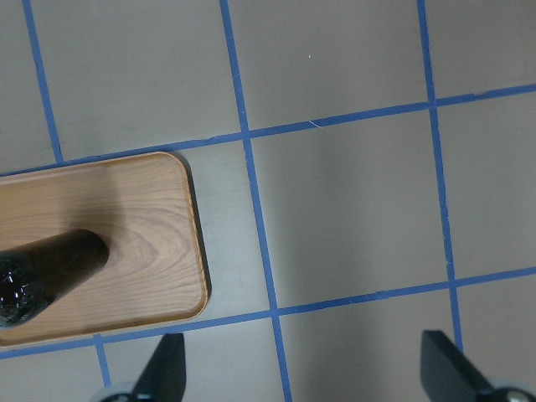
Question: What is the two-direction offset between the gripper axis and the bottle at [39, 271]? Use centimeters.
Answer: In the tool frame, pointing the fingers straight at the bottle at [39, 271] calls for a shift of 22.8 centimeters to the left and 2.9 centimeters down.

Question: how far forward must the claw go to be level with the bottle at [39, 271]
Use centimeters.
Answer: Roughly 20.0 centimeters.

